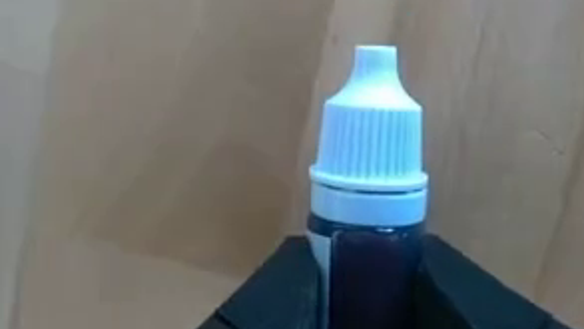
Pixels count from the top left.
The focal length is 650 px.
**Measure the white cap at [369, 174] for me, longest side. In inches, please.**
1.1in.

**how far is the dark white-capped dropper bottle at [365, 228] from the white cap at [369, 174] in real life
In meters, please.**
0.008m.

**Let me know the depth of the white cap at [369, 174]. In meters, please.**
0.097m.

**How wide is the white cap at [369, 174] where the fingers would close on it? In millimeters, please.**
15mm.

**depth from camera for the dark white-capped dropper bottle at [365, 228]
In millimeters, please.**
96mm.

